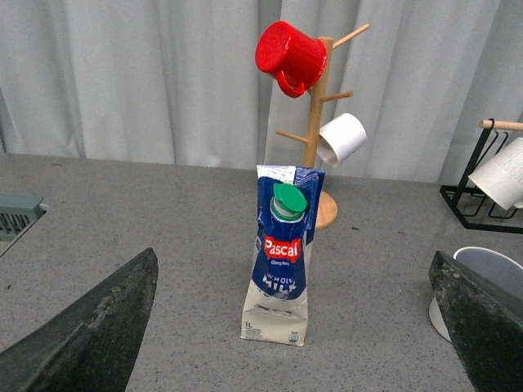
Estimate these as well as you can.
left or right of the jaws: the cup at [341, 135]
Right.
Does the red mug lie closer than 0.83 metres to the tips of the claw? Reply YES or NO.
YES.
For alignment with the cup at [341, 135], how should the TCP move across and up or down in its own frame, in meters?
Right 0.117 metres and down 0.100 metres.
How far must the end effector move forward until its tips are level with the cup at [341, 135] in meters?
0.418 metres.
